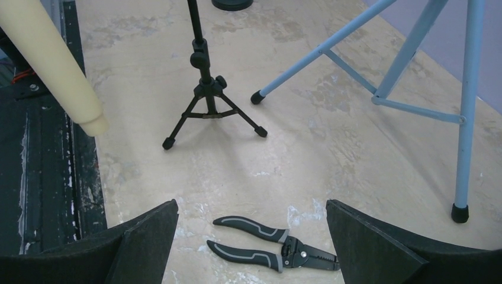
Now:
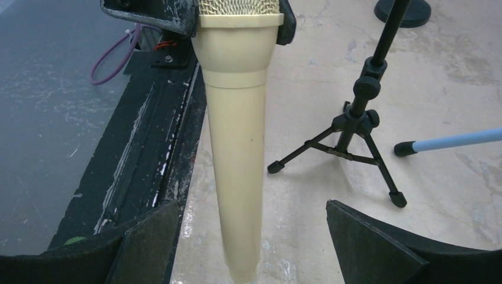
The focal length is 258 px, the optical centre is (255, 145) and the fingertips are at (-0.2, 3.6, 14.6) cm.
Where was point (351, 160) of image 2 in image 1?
[222, 117]
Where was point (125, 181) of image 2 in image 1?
[35, 206]
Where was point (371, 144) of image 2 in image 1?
[226, 99]
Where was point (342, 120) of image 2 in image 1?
[199, 89]
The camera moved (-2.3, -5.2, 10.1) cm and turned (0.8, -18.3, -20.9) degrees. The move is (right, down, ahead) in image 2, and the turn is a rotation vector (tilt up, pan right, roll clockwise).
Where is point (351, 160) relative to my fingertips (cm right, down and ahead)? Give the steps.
In image 1: (222, 117)
Lens distortion: small
Without the rotation = (222, 117) rotated by (-0.8, 18.3, 20.9) degrees = (315, 125)
Disparity in x = 315 − 351 = -36 px
Pixels from centre = 315 − 255 = 60 px
Depth = (focal length × move right − pixels from centre × move ahead) / disparity = (258 × (-2.3) − 60 × 10.1) / (-36) = (-593.4 − 606) / (-36) = -1199.4 / (-36) = 33.3 cm
Right of the camera = (x − centre x) × depth / focal length = (351 − 255) × 33.3 / 258 = 12.4 cm
Down from the camera = (y − centre y) × depth / focal length = (160 − 145) × 33.3 / 258 = 1.9 cm
Offset = (right, down, depth) − fingertips = (12.4, 1.9, 33.3) − (-0.2, 3.6, 14.6) = (12.6, -1.7, 18.7) cm
Would the fingertips close on that exact spot? no
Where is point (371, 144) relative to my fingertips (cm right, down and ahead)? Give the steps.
In image 1: (226, 99)
Lens distortion: small
Without the rotation = (226, 99) rotated by (-0.8, 18.3, 20.9) degrees = (326, 109)
Disparity in x = 326 − 371 = -45 px
Pixels from centre = 326 − 255 = 71 px
Depth = (focal length × move right − pixels from centre × move ahead) / disparity = (258 × (-2.3) − 71 × 10.1) / (-45) = (-593.4 − 717.1) / (-45) = -1310.5 / (-45) = 29.1 cm
Right of the camera = (x − centre x) × depth / focal length = (371 − 255) × 29.1 / 258 = 13.1 cm
Down from the camera = (y − centre y) × depth / focal length = (144 − 145) × 29.1 / 258 = -0.1 cm
Offset = (right, down, depth) − fingertips = (13.1, -0.1, 29.1) − (-0.2, 3.6, 14.6) = (13.3, -3.7, 14.5) cm
Would the fingertips close on that exact spot? no
